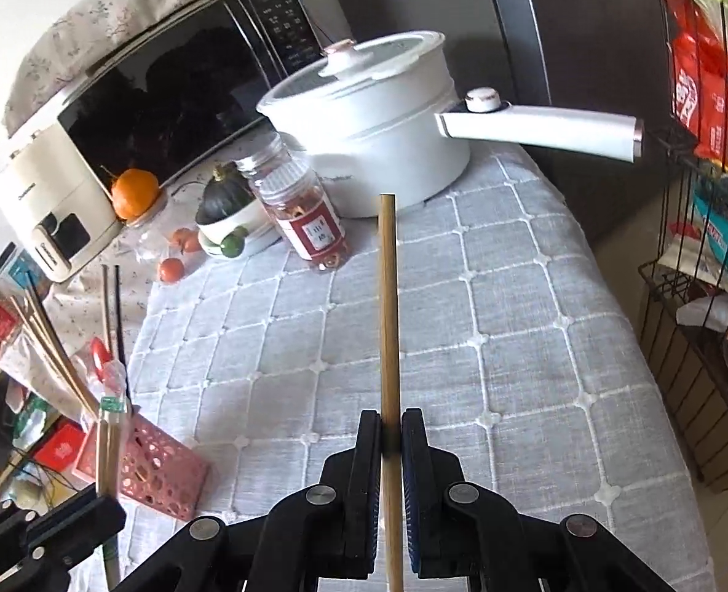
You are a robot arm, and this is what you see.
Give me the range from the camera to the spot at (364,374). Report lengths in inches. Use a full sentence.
The spot at (364,374) lies at roughly 12 in from the camera.
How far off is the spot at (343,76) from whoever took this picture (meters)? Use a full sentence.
The estimated depth of the spot at (343,76) from the camera is 0.36 m.
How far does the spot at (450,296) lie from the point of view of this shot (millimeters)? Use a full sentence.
The distance from the camera to the spot at (450,296) is 335 mm.
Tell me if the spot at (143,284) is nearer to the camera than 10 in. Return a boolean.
False
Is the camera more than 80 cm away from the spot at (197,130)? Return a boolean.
False
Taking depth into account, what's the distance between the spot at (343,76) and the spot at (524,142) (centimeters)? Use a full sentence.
The Euclidean distance from the spot at (343,76) to the spot at (524,142) measures 20 cm.
